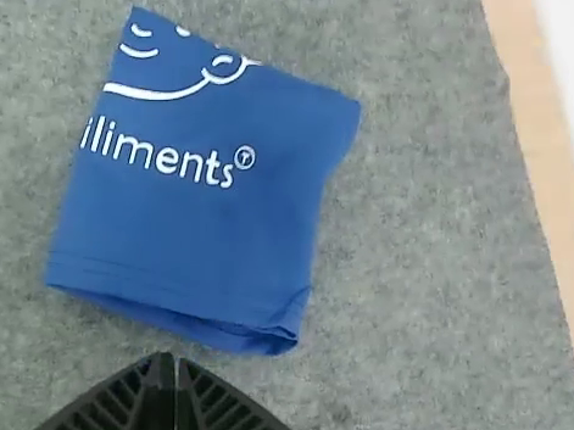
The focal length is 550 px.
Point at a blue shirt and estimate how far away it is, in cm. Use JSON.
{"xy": [209, 149], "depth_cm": 28.9}
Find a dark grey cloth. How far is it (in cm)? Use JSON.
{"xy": [428, 380], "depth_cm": 34.0}
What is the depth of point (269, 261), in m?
0.29
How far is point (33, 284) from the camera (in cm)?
28.5
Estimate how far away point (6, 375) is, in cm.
27.9
